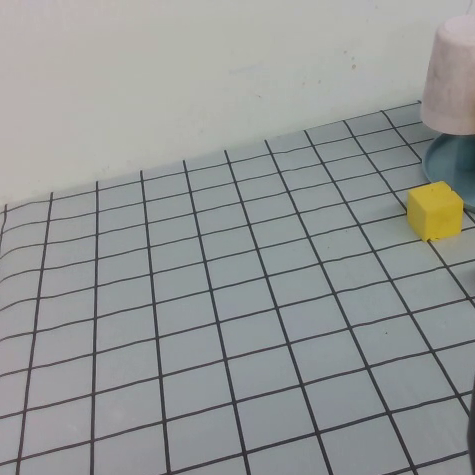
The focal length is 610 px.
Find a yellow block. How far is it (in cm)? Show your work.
Location: (436, 209)
Endpoints: (407, 217), (462, 205)
Size in the image = sqrt((462 - 407)^2 + (217 - 205)^2) = 56 px
Physical size: about 5.0 cm
Distance from the camera = focal length * physical size / size in the image = 610 * 5.0 / 56 = 54.5 cm
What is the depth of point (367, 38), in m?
0.689
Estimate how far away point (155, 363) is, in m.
0.458
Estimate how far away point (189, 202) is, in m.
0.631
